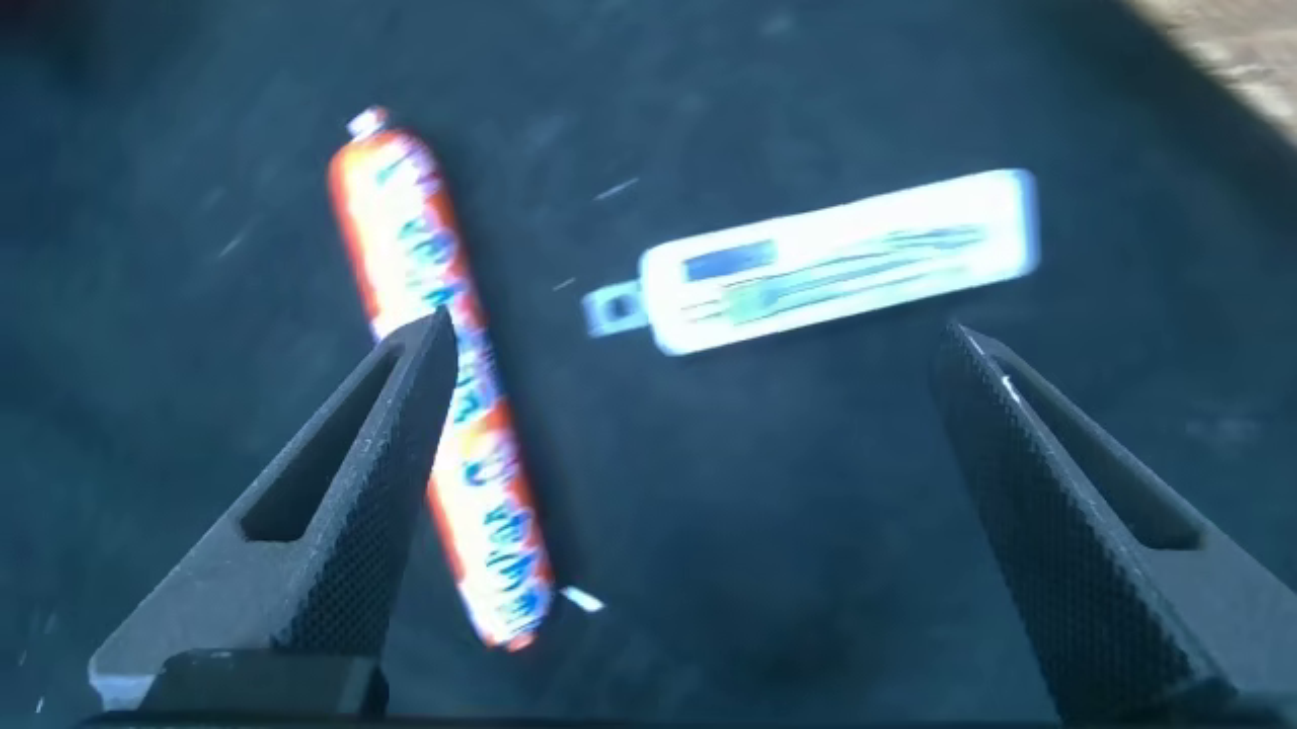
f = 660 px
- Which way in the image should the sausage be dragged so it ends up nearer the flat white packet located at <831, 258>, right or left?
a) left b) right
- b) right
- In this frame rotated by 180 degrees, is the flat white packet located at <831, 258> to the left or right of the sausage?
a) left b) right
- a) left
- Suppose the picture is drawn on a screen starting at its top row. Which shows up first, the flat white packet located at <831, 258> or the sausage?
a) the flat white packet b) the sausage
- a) the flat white packet
